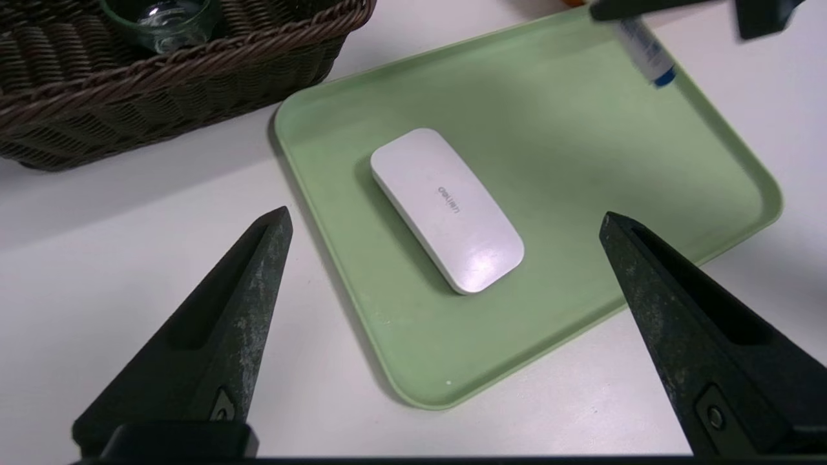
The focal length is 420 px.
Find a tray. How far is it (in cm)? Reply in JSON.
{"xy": [581, 162], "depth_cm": 36.0}
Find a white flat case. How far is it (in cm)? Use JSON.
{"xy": [446, 208], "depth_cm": 29.4}
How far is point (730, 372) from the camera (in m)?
0.071
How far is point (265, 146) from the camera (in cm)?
33.4
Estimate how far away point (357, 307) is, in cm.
28.5
